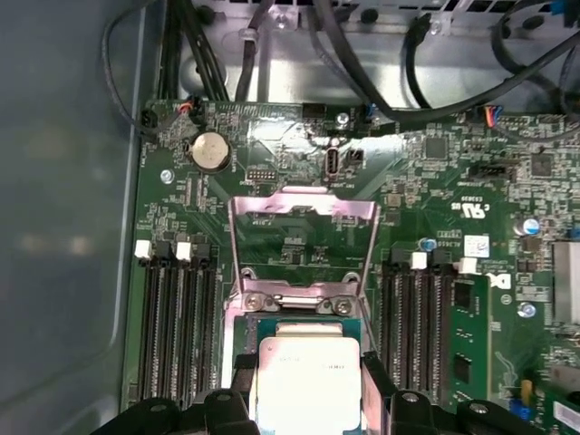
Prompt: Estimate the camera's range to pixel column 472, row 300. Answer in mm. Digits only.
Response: 166

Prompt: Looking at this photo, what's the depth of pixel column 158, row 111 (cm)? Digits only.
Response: 20.0

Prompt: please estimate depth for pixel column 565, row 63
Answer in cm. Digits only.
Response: 19.1

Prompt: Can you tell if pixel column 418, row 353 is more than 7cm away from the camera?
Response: yes

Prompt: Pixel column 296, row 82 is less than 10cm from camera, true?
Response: no

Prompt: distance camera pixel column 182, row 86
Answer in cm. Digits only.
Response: 21.9

